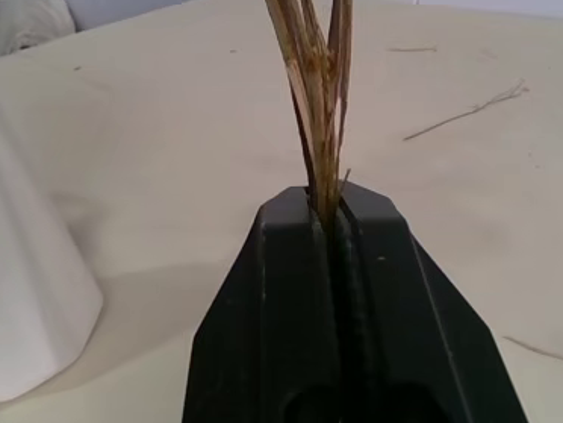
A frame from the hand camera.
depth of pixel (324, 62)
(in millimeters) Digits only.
83

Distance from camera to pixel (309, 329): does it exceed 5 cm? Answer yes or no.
Yes.

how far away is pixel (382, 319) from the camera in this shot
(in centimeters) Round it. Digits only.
6

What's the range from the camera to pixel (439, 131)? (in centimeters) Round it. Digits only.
41

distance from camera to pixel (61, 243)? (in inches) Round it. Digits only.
10

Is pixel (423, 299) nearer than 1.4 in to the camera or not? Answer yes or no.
No.

